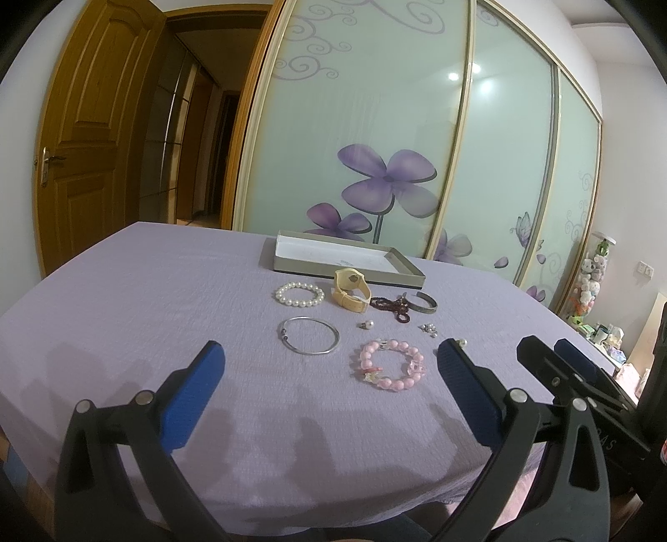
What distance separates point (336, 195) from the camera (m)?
0.948 m

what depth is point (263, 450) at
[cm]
15.0 cm

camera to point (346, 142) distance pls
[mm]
869 mm

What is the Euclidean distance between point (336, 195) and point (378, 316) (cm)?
68.2 cm

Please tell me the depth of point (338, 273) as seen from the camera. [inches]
16.2 in

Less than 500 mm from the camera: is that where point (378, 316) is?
yes

